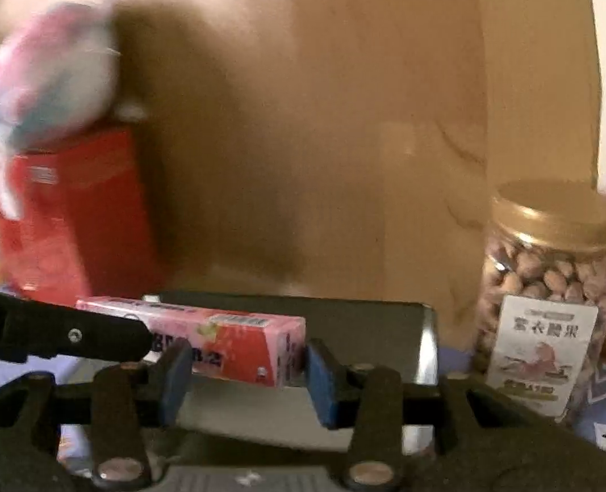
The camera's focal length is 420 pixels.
Do you have the tray in sight?
Yes
Camera-to-gold lid range? (in millimeters) Roughly is fine. Number only.
208
